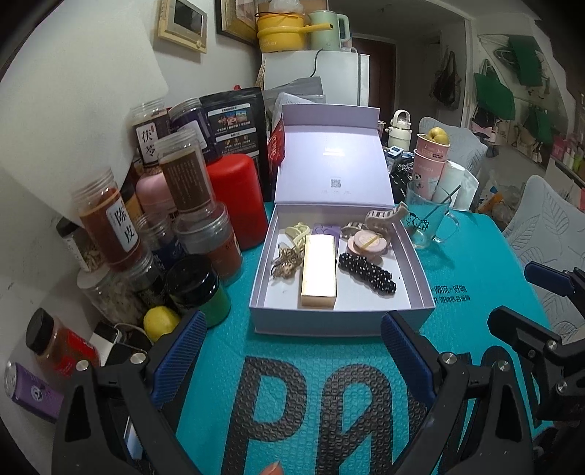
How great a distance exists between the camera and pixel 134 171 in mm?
296

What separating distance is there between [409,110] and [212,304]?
347.9cm

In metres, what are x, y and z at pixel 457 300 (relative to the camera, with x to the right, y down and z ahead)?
(0.268, 0.085, 0.281)

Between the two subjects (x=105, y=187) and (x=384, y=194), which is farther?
(x=384, y=194)

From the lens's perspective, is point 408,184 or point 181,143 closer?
point 181,143

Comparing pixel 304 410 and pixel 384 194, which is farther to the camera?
pixel 384 194

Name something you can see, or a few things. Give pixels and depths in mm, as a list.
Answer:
- beaded clip [368, 272]: 314 mm
- teal desk [475, 256]: 347 mm
- open lilac box [415, 272]: 287 mm
- gold case [319, 269]: 290 mm
- gold hairpins [285, 261]: 333 mm

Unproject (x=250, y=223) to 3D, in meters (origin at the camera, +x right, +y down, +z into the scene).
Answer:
(-0.068, -0.039, 0.370)

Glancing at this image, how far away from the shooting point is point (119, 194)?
195 mm

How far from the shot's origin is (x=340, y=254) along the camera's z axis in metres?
0.349

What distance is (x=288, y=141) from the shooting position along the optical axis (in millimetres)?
449

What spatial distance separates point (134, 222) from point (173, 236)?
6.3 cm

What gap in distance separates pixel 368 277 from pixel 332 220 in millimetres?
139

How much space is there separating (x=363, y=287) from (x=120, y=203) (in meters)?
0.342

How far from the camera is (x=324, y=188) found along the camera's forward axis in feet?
1.313

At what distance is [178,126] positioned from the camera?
29.0cm

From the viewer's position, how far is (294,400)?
0.205 meters

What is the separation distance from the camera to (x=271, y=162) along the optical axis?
0.454 meters
